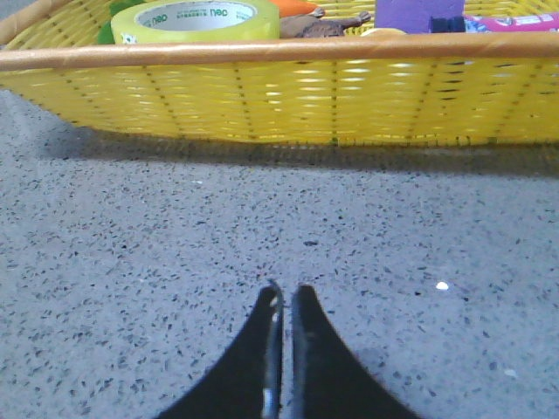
**To be placed on the yellow basket at (441, 89), does the tape have to go down or up in the frame?**
down

**When the purple block at (406, 15) is moved over to the yellow basket at (441, 89), does it end up farther from the camera or closer to it?**
closer

**Pretend the robot grabs the tape and brings it to the yellow basket at (441, 89). Does the gripper carry it left or right in the frame?**
right

